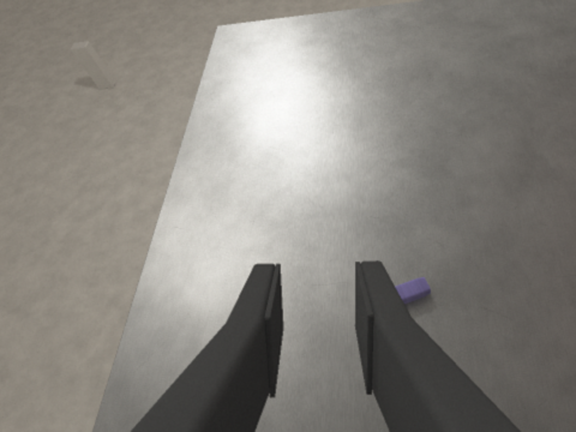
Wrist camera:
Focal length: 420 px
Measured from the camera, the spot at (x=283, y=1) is 226.7 centimetres away.
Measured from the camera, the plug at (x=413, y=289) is 36.1 centimetres away.
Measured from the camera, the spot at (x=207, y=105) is 58.9 centimetres away.
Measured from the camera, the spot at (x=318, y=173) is 47.5 centimetres away.
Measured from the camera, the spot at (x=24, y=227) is 169.1 centimetres away.
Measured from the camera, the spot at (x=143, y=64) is 218.7 centimetres away.
